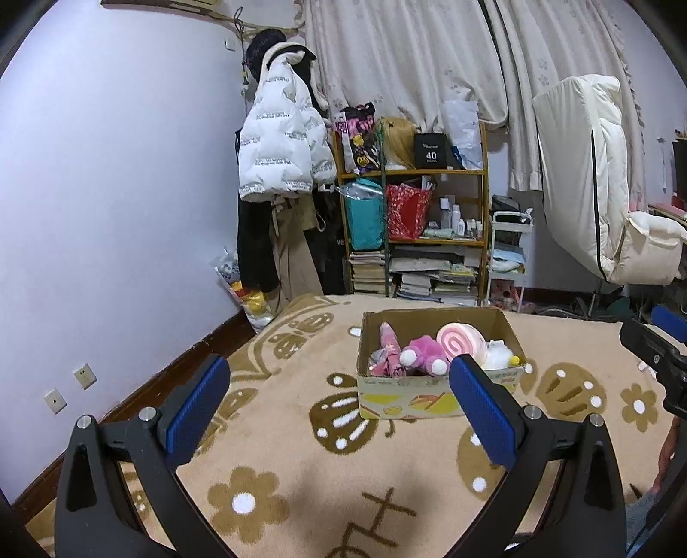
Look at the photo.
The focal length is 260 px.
What's the depth of the folded pink umbrella in this frame? A rough figure will do. Tell me briefly.
Estimated at 36 centimeters.

Point to the patterned rug, then give the depth in centimetres.
column 300, row 463, 30 centimeters

